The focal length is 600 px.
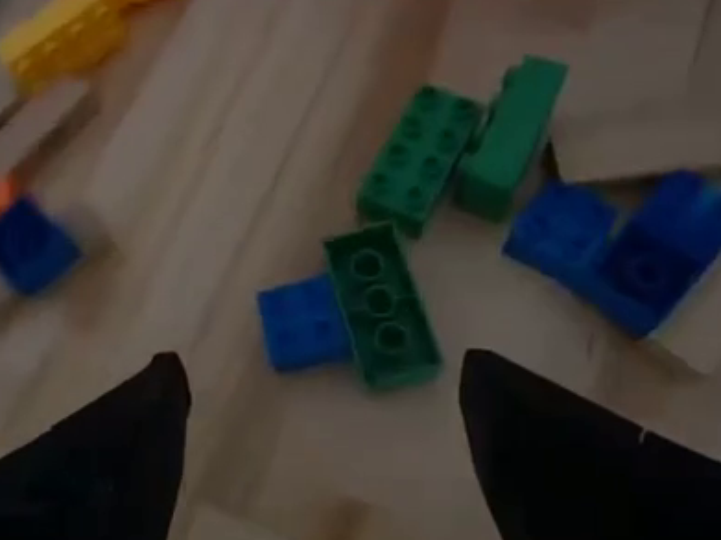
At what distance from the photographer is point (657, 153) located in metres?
0.27

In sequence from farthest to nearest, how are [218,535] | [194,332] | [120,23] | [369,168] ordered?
1. [120,23]
2. [369,168]
3. [194,332]
4. [218,535]

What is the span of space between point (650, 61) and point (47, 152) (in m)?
0.30

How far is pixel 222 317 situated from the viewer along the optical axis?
0.862 feet

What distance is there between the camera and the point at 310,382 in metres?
0.25

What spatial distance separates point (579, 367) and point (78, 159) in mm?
257

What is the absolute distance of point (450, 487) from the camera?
235 millimetres

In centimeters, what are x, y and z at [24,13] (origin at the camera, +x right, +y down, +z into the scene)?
(-20.2, -15.5, 33.7)

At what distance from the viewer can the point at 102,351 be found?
0.847ft

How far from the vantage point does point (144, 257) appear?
27.5cm

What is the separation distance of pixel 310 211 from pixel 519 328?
0.10 meters

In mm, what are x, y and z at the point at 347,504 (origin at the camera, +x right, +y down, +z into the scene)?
(-5, 92, 233)

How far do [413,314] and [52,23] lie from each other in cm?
23.6

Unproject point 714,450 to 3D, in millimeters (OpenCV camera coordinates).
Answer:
(130, 67, 238)

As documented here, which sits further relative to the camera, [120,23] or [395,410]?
[120,23]

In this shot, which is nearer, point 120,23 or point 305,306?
point 305,306

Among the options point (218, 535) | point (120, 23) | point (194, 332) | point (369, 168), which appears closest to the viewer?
point (218, 535)

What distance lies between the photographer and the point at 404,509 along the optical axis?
0.23m

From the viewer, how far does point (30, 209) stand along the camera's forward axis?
24.3cm

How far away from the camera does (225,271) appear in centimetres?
27.1

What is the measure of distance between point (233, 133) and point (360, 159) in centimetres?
6.7

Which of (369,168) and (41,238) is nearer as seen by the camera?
(41,238)

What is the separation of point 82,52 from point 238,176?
0.374 ft
